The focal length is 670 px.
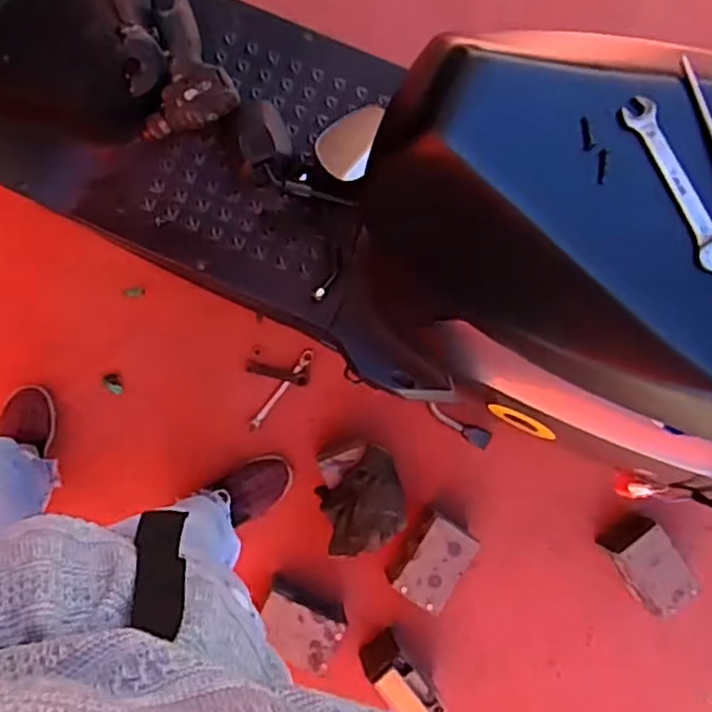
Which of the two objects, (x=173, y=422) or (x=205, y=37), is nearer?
(x=205, y=37)

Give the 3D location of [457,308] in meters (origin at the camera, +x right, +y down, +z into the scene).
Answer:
(0.101, -0.048, 0.668)

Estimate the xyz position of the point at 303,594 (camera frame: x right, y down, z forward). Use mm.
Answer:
(-99, 445, 1281)

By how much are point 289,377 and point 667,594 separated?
2.627ft

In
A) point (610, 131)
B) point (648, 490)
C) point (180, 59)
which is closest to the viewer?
point (610, 131)

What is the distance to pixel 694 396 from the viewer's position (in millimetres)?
599

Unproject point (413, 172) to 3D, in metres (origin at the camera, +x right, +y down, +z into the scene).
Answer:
(0.053, -0.171, 0.613)

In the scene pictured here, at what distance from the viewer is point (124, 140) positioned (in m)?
0.91

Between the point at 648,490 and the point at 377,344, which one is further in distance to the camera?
the point at 377,344

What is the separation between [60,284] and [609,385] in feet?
3.46

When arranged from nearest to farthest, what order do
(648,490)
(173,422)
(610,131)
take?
(610,131) → (648,490) → (173,422)

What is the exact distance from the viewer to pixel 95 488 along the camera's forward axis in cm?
125.1

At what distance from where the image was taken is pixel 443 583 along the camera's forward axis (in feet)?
3.96

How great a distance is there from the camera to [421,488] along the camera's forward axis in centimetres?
130.7

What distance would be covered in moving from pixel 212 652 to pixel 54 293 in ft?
3.49

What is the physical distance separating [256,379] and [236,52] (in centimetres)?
59.3

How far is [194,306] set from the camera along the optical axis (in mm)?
1301

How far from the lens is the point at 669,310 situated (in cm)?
57.2

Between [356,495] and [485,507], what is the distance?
26.9 cm

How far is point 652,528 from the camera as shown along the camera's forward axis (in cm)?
124.5

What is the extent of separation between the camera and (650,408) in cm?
63.5

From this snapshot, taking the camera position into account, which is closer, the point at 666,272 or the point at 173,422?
the point at 666,272

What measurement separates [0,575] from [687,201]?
57.1cm
